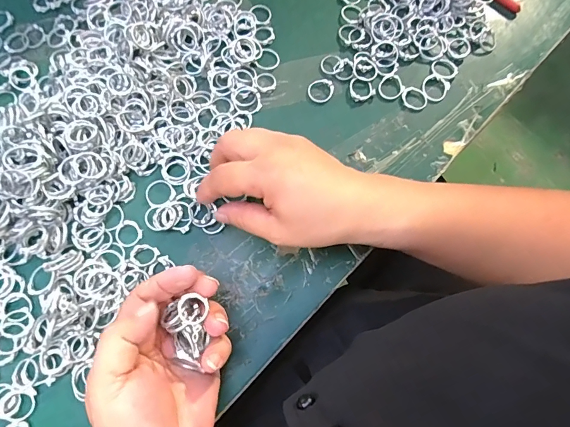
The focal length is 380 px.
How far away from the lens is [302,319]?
0.950 ft

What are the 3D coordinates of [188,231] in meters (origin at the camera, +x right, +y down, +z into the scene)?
(-0.076, 0.014, 0.302)

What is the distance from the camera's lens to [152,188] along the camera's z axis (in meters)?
0.312

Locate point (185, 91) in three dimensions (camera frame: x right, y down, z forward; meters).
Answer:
(-0.086, -0.105, 0.331)

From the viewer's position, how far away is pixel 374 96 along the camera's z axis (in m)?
0.344

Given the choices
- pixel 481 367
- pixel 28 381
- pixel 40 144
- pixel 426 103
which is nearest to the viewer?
pixel 481 367

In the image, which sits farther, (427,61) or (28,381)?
(427,61)

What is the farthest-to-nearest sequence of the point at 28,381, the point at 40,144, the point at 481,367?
the point at 40,144
the point at 28,381
the point at 481,367

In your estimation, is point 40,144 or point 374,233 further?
point 40,144

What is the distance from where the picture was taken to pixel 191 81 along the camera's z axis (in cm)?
33.7

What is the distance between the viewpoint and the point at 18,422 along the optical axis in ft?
0.851

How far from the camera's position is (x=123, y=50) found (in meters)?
0.325

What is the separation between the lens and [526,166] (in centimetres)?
113.8

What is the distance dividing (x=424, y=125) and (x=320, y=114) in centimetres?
9.2

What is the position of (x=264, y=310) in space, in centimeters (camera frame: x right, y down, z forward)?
(-1.5, 7.3, 28.9)

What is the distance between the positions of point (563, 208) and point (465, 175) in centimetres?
95.0

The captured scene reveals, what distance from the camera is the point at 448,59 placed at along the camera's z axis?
0.357 meters

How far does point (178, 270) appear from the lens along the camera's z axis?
23.6cm

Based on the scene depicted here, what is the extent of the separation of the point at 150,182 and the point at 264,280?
4.85 inches

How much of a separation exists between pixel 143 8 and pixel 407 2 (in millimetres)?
247

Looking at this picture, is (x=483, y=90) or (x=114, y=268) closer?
(x=114, y=268)

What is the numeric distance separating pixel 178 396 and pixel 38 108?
9.66 inches

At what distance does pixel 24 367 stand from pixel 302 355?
0.202 meters
